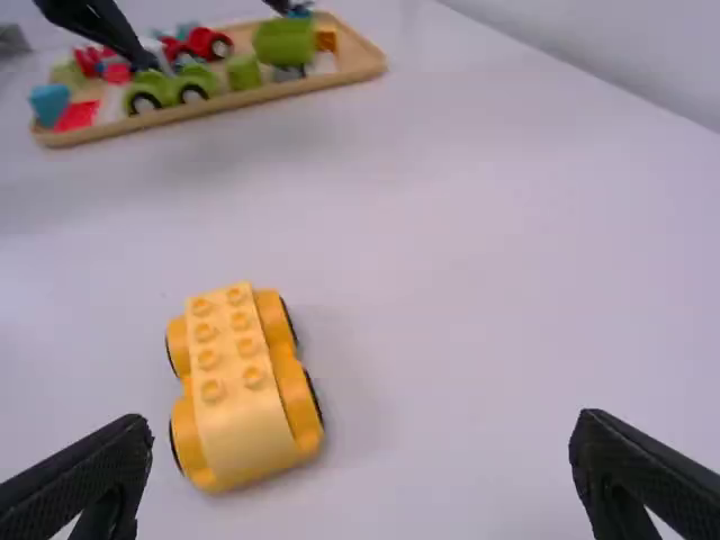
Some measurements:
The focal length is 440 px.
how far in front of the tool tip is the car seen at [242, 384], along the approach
2.7 inches
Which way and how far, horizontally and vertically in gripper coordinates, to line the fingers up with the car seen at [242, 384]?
left: 1.9 inches and down: 1.7 inches
